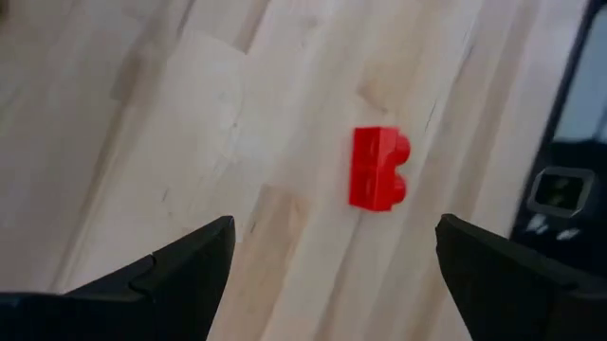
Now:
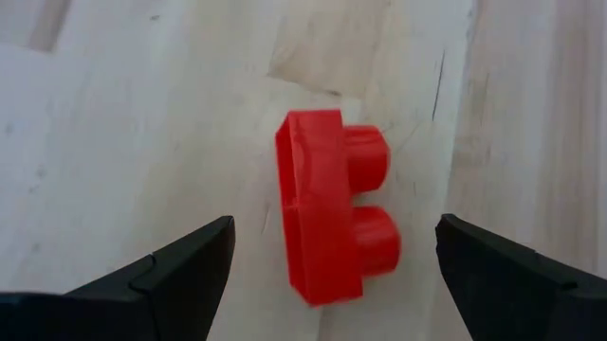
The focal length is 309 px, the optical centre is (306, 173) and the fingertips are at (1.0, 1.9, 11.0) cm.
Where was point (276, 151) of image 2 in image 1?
[353, 137]
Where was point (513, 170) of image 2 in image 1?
[449, 166]
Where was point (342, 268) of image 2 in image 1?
[387, 197]
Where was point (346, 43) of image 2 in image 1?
[395, 82]
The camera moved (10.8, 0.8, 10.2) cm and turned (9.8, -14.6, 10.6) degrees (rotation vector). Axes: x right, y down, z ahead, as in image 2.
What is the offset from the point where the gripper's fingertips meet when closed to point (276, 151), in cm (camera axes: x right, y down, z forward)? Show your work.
Match in image 1: (353, 137)
Lens distortion: small
Corrected for the turn = (353, 137) rotated by (-9.8, 14.6, -10.6) degrees = (435, 173)
Shift in x = 435 - 276 = 159 px
Pixels from centre = 435 - 306 = 129 px
Depth = (focal length × move right - pixels from centre × move ahead) / shift = (309 × 10.8 - 129 × 10.2) / 159 = (3337.2 - 1315.8) / 159 = 2021.4 / 159 = 12.7 cm
Right of the camera = (x - centre x) × depth / focal length = (276 - 306) × 12.7 / 309 = -1.2 cm
Down from the camera = (y - centre y) × depth / focal length = (151 - 173) × 12.7 / 309 = -0.9 cm
From the fingertips = (right, down, depth) - fingertips = (-1.2, -0.9, 12.7) - (1.0, 1.9, 11.0) = (-2.2, -2.8, 1.7) cm
Between the fingers? no
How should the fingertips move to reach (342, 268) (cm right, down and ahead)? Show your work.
Match in image 1: (387, 197)
Lens distortion: small
Corrected for the turn = (387, 197) rotated by (-9.8, 14.6, -10.6) degrees = (492, 232)
Shift in x = 492 - 342 = 150 px
Pixels from centre = 492 - 306 = 186 px
Depth = (focal length × move right - pixels from centre × move ahead) / shift = (309 × 10.8 - 186 × 10.2) / 150 = (3337.2 - 1897.2) / 150 = 1440 / 150 = 9.6 cm
Right of the camera = (x - centre x) × depth / focal length = (342 - 306) × 9.6 / 309 = 1.1 cm
Down from the camera = (y - centre y) × depth / focal length = (268 - 173) × 9.6 / 309 = 3.0 cm
From the fingertips = (right, down, depth) - fingertips = (1.1, 3.0, 9.6) - (1.0, 1.9, 11.0) = (0.1, 1.1, -1.4) cm
Between the fingers? yes
